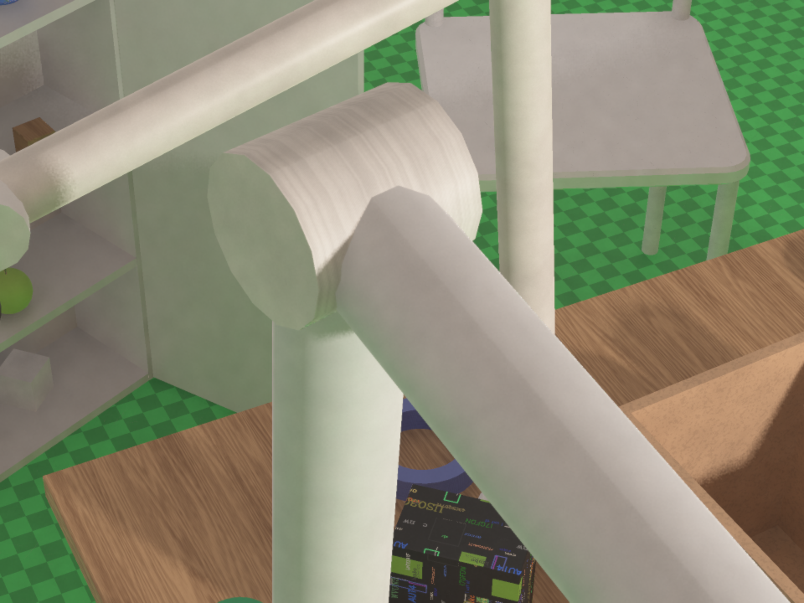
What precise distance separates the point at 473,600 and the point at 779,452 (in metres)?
0.326

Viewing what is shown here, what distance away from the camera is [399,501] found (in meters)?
1.569

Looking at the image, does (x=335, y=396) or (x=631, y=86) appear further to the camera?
(x=631, y=86)

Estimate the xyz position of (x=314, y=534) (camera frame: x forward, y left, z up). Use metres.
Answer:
(1.011, 0.049, -0.131)

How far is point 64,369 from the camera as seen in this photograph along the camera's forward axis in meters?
2.788

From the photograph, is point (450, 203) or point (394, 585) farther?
point (394, 585)

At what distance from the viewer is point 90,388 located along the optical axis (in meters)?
2.757

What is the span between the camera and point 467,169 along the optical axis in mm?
875

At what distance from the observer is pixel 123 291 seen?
8.890 ft

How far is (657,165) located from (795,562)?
3.373ft

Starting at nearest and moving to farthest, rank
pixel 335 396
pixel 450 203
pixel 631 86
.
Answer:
pixel 450 203
pixel 335 396
pixel 631 86

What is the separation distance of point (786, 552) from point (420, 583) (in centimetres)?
38.0

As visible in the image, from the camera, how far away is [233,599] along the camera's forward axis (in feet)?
4.358

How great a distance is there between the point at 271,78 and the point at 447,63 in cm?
156.4

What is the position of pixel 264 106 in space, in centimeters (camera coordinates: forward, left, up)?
(233.1, 17.9, 25.3)

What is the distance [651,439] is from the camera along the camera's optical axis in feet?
4.328

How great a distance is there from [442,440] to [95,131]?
0.374 metres

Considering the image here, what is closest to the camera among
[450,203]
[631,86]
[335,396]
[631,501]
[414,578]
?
[631,501]

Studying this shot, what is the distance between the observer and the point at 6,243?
107.0 cm

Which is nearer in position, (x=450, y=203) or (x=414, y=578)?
(x=450, y=203)

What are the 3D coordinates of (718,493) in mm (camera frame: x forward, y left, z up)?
(1470, -259, -157)

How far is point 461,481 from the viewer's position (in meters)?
1.570

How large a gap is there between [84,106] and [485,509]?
137.6 cm
